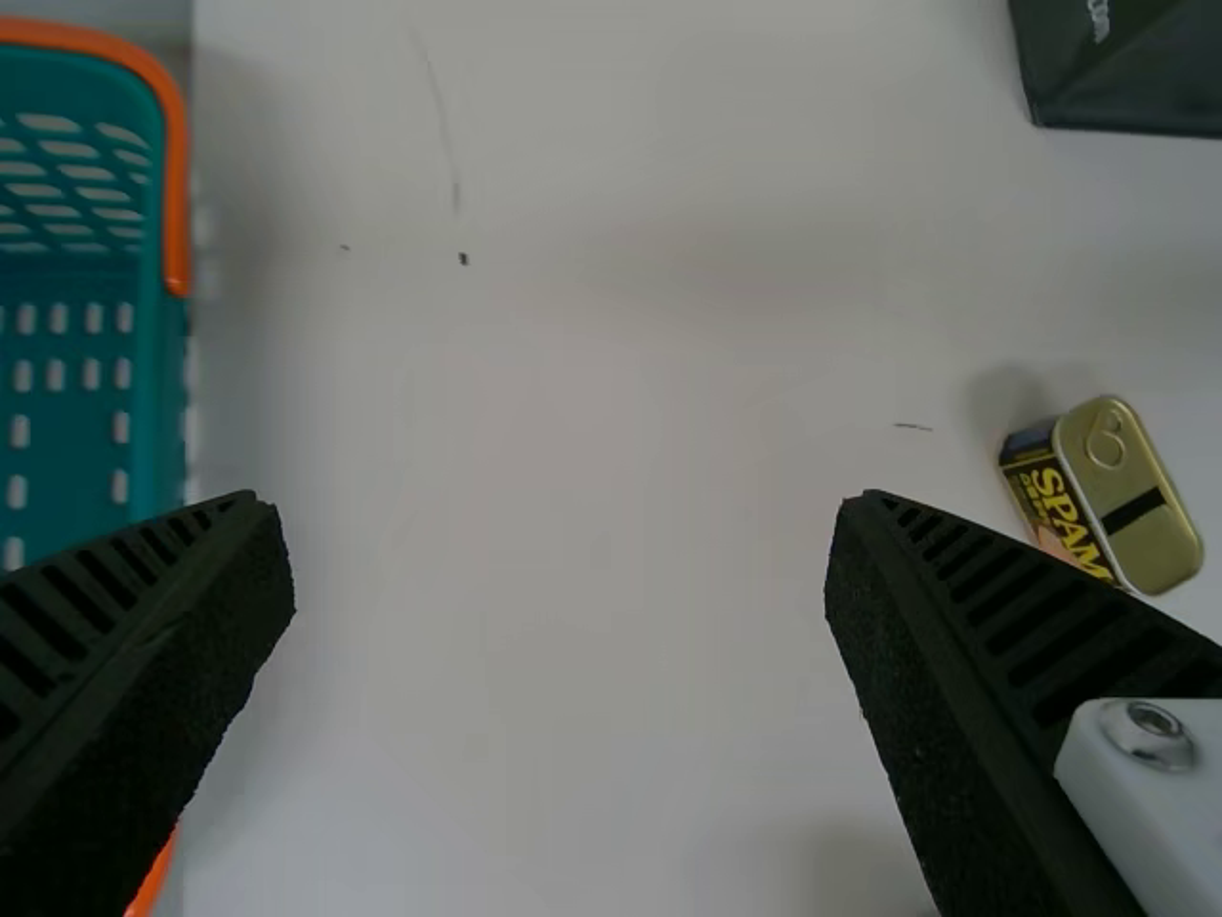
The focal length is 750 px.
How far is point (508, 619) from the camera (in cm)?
34.9
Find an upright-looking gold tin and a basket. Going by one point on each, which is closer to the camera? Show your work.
Upright-looking gold tin: at (1093, 488), depth ≈ 36.2 cm
Basket: at (96, 239), depth ≈ 44.6 cm
Depths: 36.2 < 44.6
Closer: upright-looking gold tin
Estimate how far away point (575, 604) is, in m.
0.36
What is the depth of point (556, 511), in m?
0.36
